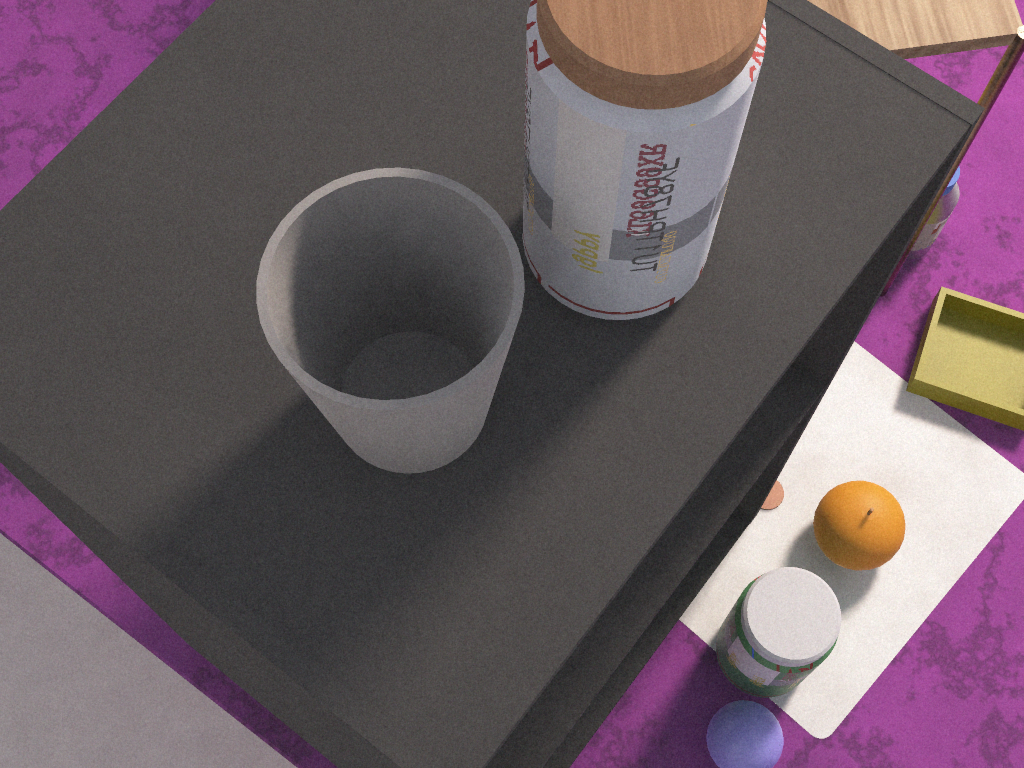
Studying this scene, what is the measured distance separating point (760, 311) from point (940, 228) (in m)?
0.615

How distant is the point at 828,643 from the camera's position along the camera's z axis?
2.878 feet

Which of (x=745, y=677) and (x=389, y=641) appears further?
(x=745, y=677)

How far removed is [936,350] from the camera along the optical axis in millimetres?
1073

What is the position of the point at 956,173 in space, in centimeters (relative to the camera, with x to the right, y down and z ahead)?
(31.6, -15.0, 102.2)

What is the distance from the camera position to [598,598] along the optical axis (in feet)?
1.532

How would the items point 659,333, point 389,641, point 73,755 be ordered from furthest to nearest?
point 73,755 → point 659,333 → point 389,641

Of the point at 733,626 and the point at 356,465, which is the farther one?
the point at 733,626

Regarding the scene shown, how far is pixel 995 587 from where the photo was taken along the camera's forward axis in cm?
100.9

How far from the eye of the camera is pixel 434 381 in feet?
1.610

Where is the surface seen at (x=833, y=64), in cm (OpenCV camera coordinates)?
(12.1, -12.1, 54.3)

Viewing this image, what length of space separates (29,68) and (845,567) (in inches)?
29.57

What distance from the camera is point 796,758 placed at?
96.6 cm

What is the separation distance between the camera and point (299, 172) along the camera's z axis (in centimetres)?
52.5

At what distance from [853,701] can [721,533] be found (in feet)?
0.472

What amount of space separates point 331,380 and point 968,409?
2.293ft

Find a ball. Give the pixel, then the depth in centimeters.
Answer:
(744, 736), 92.3 centimeters

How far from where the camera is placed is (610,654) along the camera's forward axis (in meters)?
0.721

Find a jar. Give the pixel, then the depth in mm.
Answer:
(778, 632), 880 mm
